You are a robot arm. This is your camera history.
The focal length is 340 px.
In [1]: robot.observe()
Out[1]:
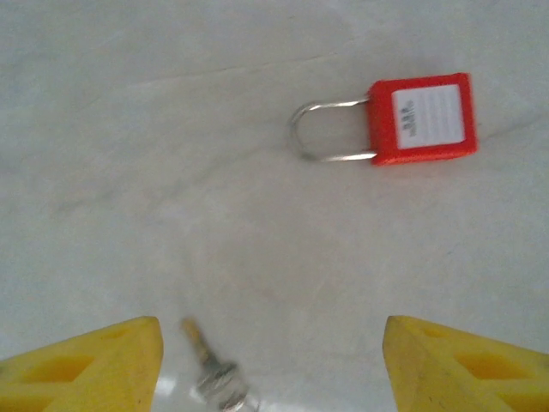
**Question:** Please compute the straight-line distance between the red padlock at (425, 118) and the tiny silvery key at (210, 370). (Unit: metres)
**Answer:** 0.165m.

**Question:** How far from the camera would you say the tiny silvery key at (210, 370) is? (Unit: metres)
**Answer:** 0.176m.

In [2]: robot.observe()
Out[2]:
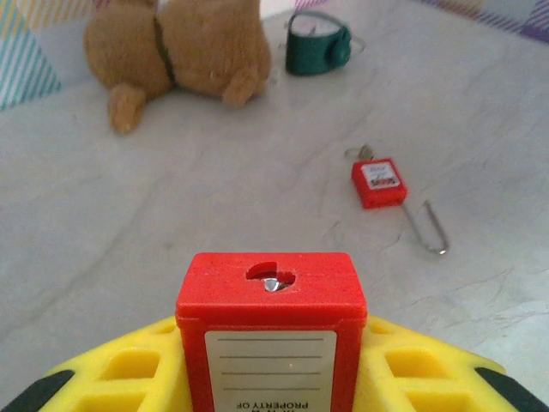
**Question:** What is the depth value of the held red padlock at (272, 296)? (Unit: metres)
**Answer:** 0.066m.

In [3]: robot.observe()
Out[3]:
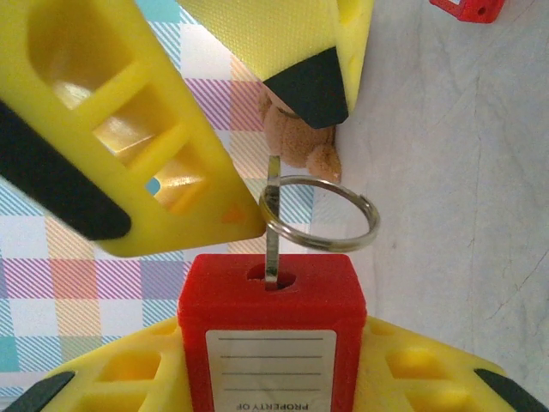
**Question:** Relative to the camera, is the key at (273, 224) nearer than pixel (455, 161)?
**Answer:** Yes.

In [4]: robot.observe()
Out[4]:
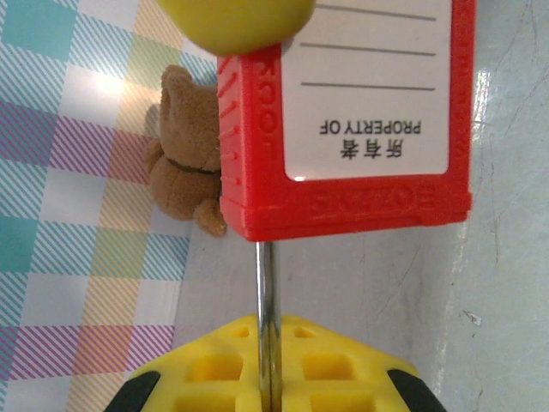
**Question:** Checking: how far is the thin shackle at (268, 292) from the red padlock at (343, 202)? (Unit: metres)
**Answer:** 0.020m.

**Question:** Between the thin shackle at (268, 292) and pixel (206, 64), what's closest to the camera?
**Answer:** The thin shackle at (268, 292).

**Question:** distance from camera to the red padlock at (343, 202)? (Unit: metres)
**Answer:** 0.054m.

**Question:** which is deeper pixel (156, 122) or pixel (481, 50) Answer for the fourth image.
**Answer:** Pixel (156, 122).

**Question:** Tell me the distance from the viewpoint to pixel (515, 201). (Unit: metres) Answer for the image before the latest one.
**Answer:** 0.169m.

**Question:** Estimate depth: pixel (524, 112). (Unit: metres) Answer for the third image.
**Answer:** 0.165m.

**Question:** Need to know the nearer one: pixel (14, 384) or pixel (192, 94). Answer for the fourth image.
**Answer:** Pixel (192, 94).

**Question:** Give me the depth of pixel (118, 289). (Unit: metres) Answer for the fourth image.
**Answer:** 0.608m.

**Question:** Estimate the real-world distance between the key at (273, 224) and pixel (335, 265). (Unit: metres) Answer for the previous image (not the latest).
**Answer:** 0.020m.

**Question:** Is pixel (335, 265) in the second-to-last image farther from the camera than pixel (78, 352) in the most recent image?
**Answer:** No.

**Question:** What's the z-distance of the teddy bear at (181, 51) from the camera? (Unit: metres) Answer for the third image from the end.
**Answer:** 0.392m.

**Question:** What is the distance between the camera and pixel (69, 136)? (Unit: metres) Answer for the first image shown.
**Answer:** 0.177m.

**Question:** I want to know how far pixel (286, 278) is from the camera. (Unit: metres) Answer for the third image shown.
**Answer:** 0.074m.

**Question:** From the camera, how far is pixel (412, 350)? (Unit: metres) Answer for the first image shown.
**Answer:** 0.077m.

